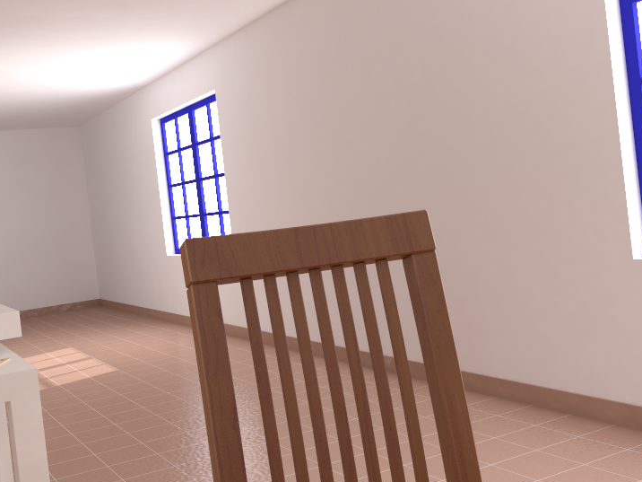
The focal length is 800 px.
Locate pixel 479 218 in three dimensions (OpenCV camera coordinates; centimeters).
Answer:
(80, -12, 410)

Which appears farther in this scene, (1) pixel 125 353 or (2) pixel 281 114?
(1) pixel 125 353

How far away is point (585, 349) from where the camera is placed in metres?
3.63

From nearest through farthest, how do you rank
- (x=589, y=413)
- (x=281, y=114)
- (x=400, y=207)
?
(x=589, y=413) → (x=400, y=207) → (x=281, y=114)

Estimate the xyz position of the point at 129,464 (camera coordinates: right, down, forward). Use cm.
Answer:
(-87, 101, 360)

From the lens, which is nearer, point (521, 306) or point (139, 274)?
point (521, 306)

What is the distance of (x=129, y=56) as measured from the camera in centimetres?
665

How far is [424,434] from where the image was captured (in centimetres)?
362

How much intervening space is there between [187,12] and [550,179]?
2939 millimetres

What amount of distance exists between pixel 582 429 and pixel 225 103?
410 cm

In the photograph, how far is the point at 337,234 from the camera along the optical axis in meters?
1.03

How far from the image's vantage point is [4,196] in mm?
10240

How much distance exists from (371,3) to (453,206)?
1.33 metres

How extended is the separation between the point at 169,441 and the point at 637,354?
2.18m

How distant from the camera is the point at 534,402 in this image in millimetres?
3917

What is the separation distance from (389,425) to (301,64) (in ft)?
15.2

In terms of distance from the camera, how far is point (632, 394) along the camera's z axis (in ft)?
11.3

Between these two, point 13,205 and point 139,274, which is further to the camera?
point 13,205

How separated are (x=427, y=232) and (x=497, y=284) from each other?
10.1 feet

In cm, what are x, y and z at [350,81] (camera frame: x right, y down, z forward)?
(18, -99, 494)

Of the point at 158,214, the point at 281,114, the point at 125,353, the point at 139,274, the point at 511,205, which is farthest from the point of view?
the point at 139,274

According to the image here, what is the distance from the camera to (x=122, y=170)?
30.4 feet

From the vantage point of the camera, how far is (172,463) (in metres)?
3.55
